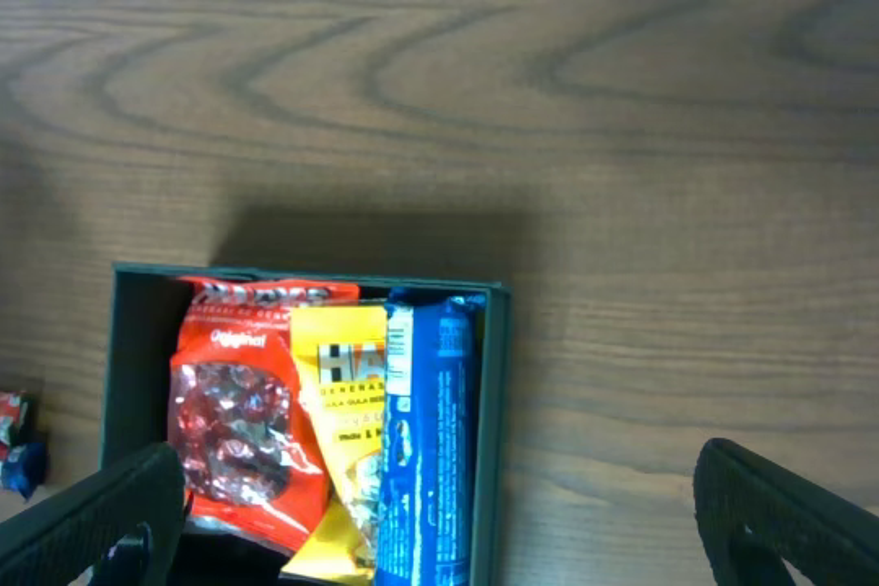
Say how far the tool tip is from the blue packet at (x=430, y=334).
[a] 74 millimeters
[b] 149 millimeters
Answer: b
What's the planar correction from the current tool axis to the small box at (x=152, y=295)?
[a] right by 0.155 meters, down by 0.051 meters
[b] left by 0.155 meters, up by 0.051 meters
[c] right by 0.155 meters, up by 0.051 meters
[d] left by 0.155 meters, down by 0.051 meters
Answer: d
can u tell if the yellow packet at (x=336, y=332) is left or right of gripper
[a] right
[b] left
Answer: b
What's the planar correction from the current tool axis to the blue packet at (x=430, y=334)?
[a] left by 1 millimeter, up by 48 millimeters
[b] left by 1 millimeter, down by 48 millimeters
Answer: b
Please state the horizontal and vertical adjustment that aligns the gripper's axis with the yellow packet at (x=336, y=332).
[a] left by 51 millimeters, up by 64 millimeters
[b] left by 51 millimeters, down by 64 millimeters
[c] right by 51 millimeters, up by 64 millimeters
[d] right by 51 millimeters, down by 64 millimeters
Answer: b
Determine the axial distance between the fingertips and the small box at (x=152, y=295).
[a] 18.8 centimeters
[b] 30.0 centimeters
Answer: a
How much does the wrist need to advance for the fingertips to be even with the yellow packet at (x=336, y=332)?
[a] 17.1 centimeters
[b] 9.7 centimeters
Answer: a
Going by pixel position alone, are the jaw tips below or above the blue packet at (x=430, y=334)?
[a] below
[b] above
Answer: a
